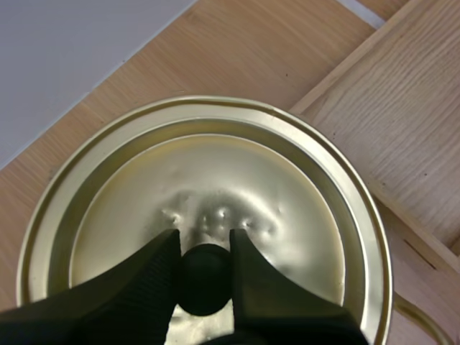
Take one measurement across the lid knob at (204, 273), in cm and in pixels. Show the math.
Real span ≈ 2.9 cm
Edges: (204, 244), (204, 315)
Span in pixels = 315 - 244 = 71 px
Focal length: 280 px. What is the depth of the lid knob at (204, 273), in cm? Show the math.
Depth = focal length × real span / span in pixels = 280 × 2.9 / 71 = 11.4 cm
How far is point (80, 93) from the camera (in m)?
0.250
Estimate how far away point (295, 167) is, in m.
0.150
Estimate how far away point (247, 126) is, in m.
0.147
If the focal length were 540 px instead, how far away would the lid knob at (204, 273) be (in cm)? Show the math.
Depth = focal length × real span / span in pixels = 540 × 2.9 / 71 = 22.1 cm
